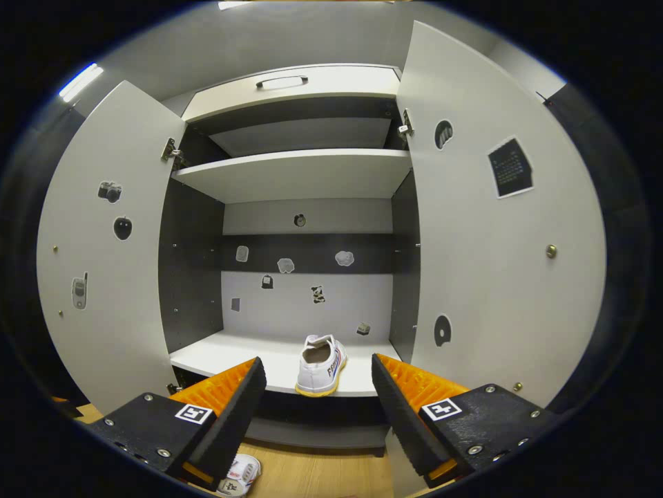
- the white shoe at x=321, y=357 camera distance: 32.9 cm.
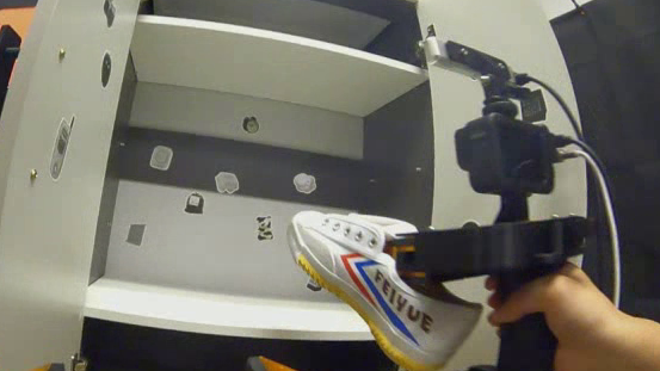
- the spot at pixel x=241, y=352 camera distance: 70.5 cm.
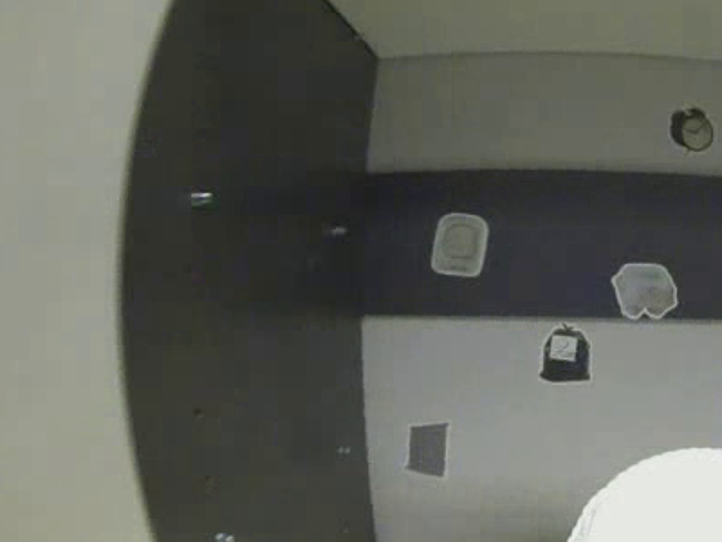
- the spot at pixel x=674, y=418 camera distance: 36.4 cm.
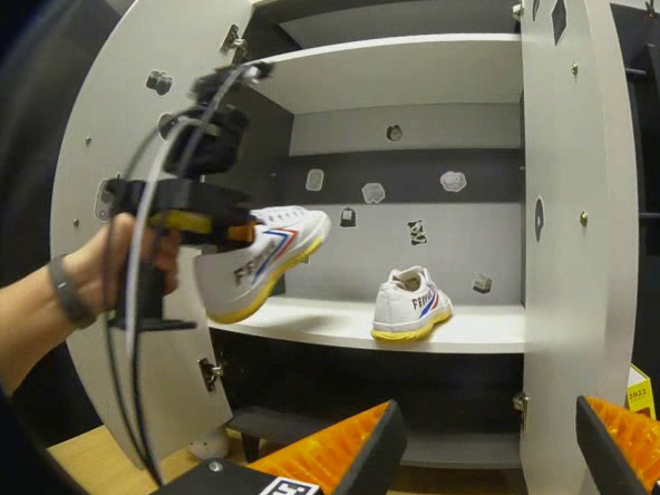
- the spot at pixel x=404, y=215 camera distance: 68.4 cm.
